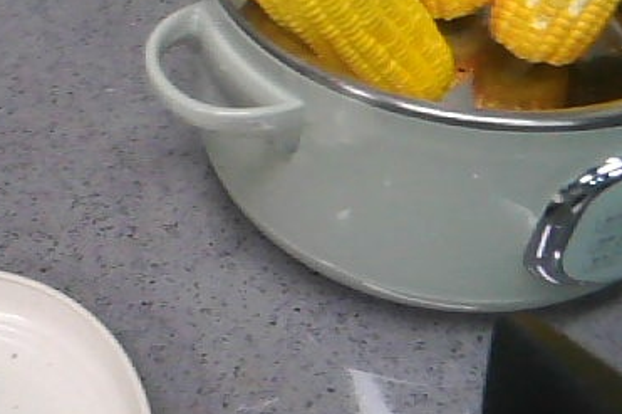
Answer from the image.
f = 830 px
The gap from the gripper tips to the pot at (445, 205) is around 0.195 m.
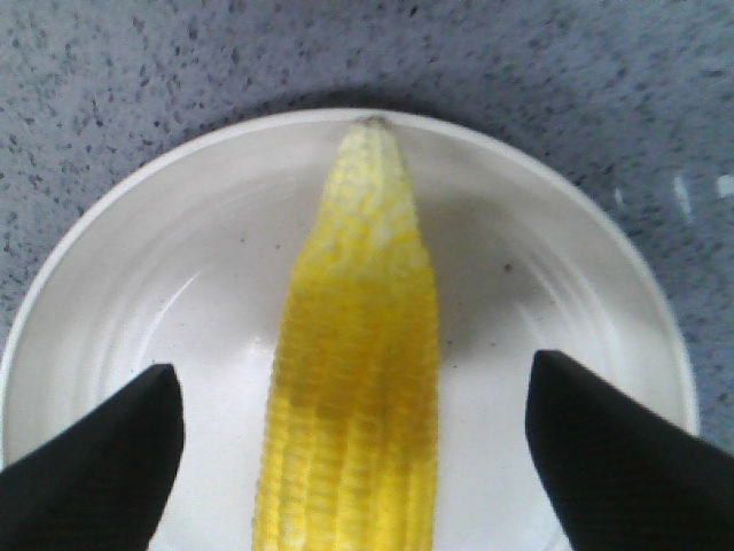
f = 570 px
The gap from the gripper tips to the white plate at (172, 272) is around 0.078 m.
